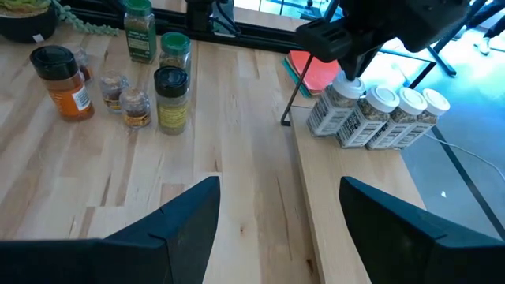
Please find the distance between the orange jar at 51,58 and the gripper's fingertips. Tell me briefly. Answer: roughly 13.9 inches
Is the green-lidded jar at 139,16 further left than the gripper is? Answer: yep
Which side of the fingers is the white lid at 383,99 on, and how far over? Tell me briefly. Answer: 6.3 inches right or so.
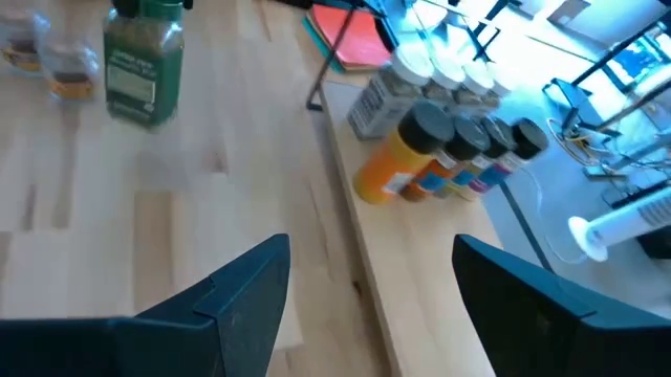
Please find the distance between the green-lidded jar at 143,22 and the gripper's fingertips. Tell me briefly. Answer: roughly 8.9 inches
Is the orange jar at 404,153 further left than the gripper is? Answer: nope
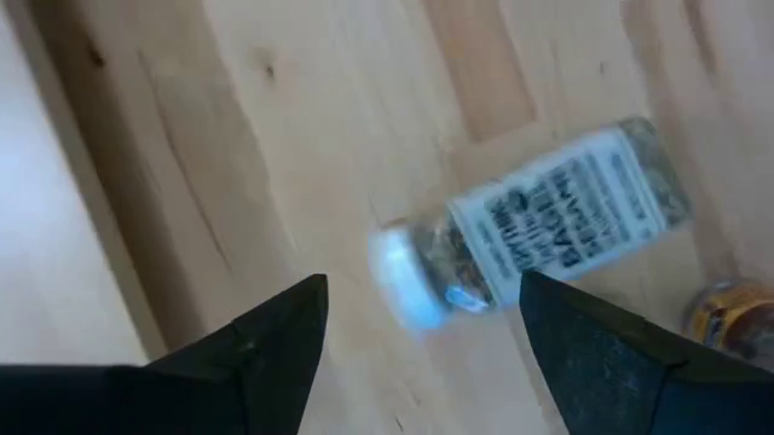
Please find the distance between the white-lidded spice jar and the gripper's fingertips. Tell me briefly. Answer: roughly 2.1 inches
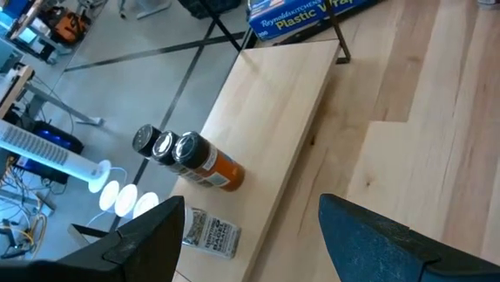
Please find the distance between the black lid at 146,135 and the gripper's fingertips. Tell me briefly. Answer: roughly 12.4 inches
